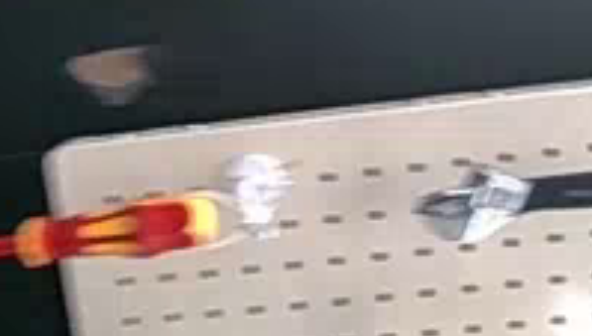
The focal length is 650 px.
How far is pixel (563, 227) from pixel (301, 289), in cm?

18.6 centimetres.

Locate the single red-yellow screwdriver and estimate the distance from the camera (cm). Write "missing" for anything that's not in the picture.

(108, 227), 36.6 centimetres

